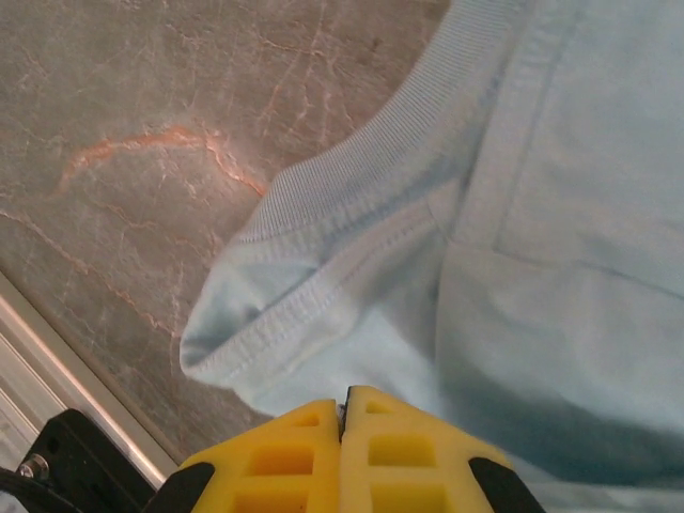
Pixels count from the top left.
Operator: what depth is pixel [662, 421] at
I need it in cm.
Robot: ~10.7 centimetres.
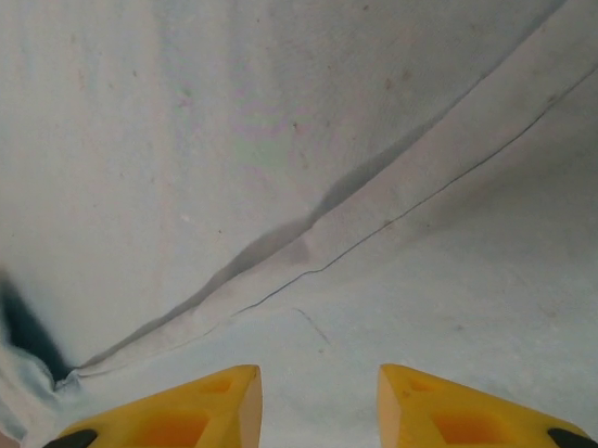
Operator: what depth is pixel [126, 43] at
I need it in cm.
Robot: ~17.3 centimetres.
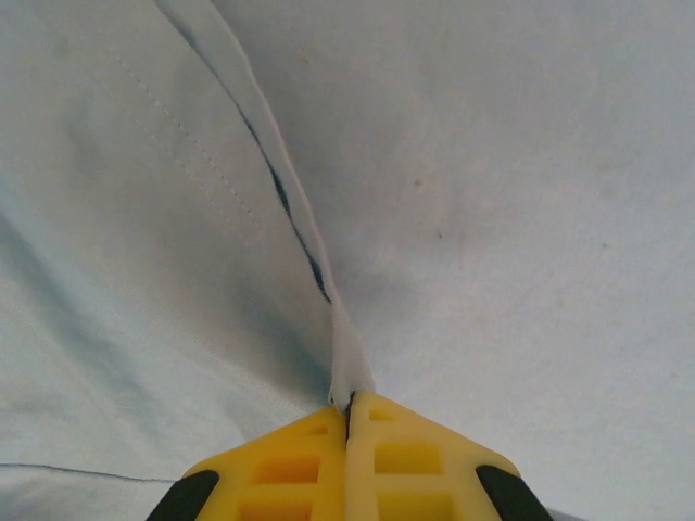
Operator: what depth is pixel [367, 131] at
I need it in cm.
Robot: ~11.8 centimetres.
